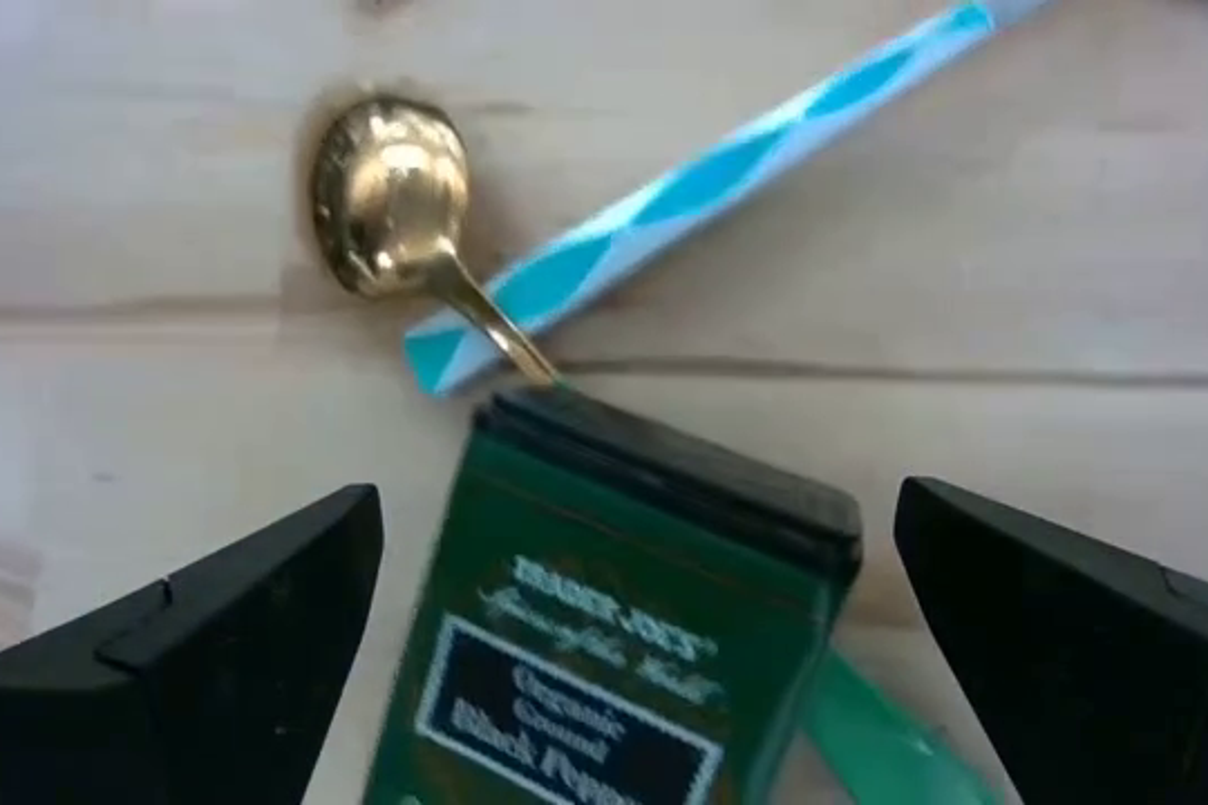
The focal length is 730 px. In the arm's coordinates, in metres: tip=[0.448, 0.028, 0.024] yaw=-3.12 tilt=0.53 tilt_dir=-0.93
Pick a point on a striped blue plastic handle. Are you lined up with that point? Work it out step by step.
Striped blue plastic handle: at (748, 146)
Where the gripper would land: (659, 524)
Gap right in the picture ≈ 0.011 m
Gap up in the picture ≈ 0.065 m
Picture right, in the arm's axes = (cos(yaw), sin(yaw)) = (cos(-3.12), sin(-3.12)) = (-1.000, -0.022)
Picture up, in the arm's axes = (-sin(yaw), cos(yaw)) = (0.022, -1.000)
Move = gap right × picture right + gap up × picture up = 0.011 × (-1.000, -0.022) + 0.065 × (0.022, -1.000) = (-0.010, -0.065) m
Goal = tip + move = (0.448, 0.028) + (-0.010, -0.065) = (0.438, -0.037) m
Distance to move = √((-0.010)² + (-0.065)²) = 0.066 m
Lined up (within 0.02 m)? 0.066 ≥ 0.02, so no
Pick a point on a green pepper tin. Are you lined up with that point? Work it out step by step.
Green pepper tin: at (605, 622)
Where the gripper would land: (659, 524)
Gap right in the picture ≈ -0.005 m
Gap up in the picture ≈ -0.013 m
Picture right, in the arm's axes = (cos(yaw), sin(yaw)) = (cos(-3.12), sin(-3.12)) = (-1.000, -0.022)
Picture up, in the arm's axes = (-sin(yaw), cos(yaw)) = (0.022, -1.000)
Move = gap right × picture right + gap up × picture up = -0.005 × (-1.000, -0.022) + (-0.013) × (0.022, -1.000) = (0.005, 0.013) m
Goal = tip + move = (0.448, 0.028) + (0.005, 0.013) = (0.453, 0.041) m
Distance to move = √(0.005² + 0.013²) = 0.014 m
Lined up (within 0.02 m)? 0.014 < 0.02, so yes
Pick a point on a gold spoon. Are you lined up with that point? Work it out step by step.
Gold spoon: at (397, 191)
Where the gripper would land: (659, 524)
Gap right in the picture ≈ -0.061 m
Gap up in the picture ≈ 0.064 m
Picture right, in the arm's axes = (cos(yaw), sin(yaw)) = (cos(-3.12), sin(-3.12)) = (-1.000, -0.022)
Picture up, in the arm's axes = (-sin(yaw), cos(yaw)) = (0.022, -1.000)
Move = gap right × picture right + gap up × picture up = -0.061 × (-1.000, -0.022) + 0.064 × (0.022, -1.000) = (0.062, -0.063) m
Goal = tip + move = (0.448, 0.028) + (0.062, -0.063) = (0.510, -0.035) m
Distance to move = √(0.062² + (-0.063)²) = 0.088 m
Lined up (within 0.02 m)? 0.088 ≥ 0.02, so no
